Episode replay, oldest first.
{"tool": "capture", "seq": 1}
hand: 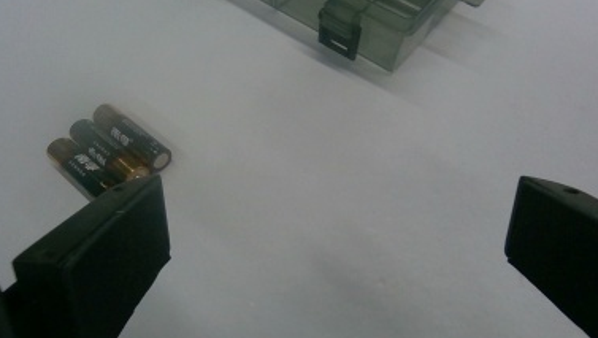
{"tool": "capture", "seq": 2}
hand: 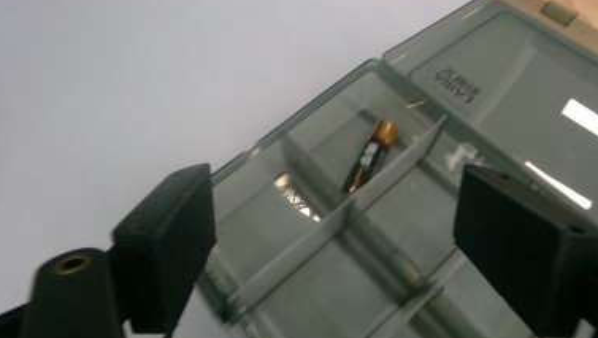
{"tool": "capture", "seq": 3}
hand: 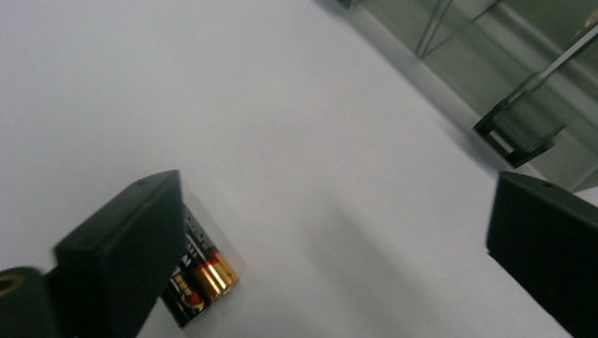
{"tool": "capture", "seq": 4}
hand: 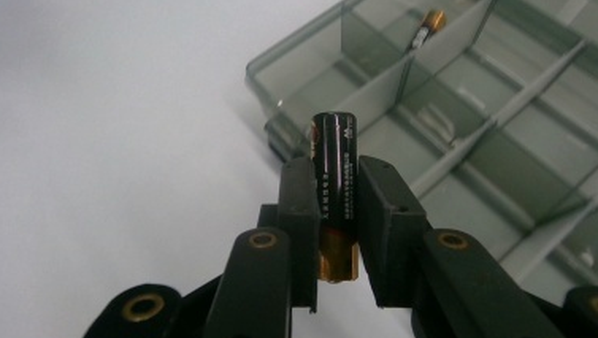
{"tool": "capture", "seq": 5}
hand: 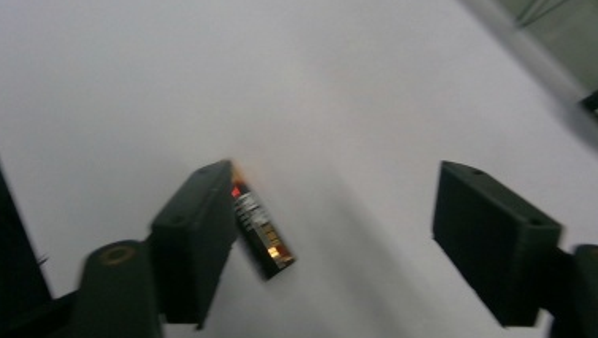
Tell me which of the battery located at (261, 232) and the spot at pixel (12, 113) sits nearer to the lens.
battery located at (261, 232)
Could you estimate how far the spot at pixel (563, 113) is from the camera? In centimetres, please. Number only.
15.6
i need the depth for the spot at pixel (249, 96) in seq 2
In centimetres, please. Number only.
22.6
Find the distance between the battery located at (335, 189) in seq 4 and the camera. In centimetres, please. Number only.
9.8
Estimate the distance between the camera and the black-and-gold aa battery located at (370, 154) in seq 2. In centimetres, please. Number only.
18.3
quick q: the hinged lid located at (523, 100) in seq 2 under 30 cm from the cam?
yep
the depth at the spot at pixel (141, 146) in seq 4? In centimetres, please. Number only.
20.8
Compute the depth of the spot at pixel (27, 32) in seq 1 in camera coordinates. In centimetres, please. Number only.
23.9
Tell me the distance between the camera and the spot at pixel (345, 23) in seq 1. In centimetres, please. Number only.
19.4
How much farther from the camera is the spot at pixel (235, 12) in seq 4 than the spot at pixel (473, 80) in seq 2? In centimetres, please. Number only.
3.4
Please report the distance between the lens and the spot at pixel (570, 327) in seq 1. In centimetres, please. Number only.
14.8
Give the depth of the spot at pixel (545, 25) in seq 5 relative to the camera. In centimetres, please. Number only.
15.6
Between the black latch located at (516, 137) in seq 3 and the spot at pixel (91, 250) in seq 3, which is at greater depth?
black latch located at (516, 137) in seq 3
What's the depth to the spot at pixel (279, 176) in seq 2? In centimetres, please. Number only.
19.7
